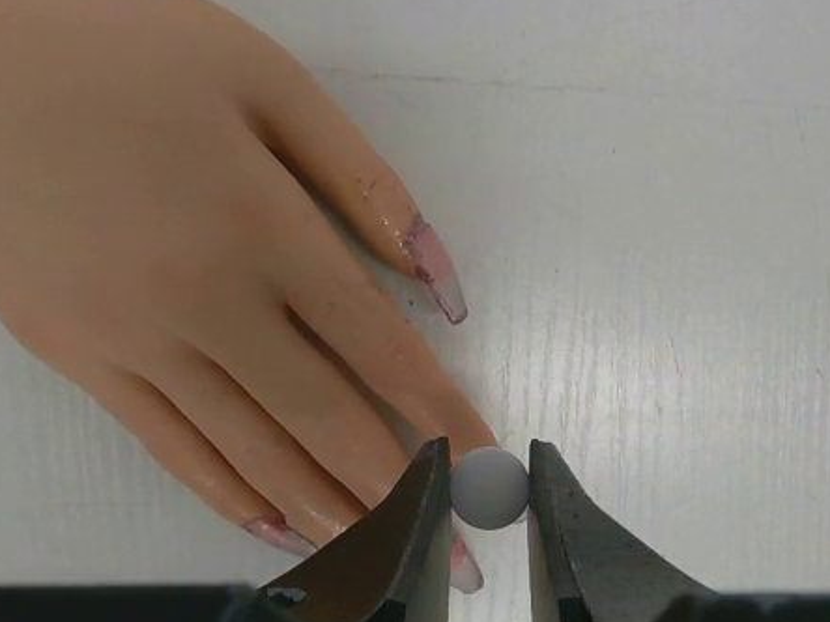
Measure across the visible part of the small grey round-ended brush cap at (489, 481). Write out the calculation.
Real span ≈ 1.4 cm
Endpoints: (489, 449), (489, 529)
Span in pixels = 529 - 449 = 80 px
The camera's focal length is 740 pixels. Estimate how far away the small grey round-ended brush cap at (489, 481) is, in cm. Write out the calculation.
Depth = focal length * real span / span in pixels = 740 * 1.4 / 80 = 12.9 cm
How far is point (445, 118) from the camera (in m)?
0.187
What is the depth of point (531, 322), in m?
0.195
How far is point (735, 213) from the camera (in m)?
0.201
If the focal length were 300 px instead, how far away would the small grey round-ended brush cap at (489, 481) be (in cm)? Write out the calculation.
Depth = focal length * real span / span in pixels = 300 * 1.4 / 80 = 5.2 cm
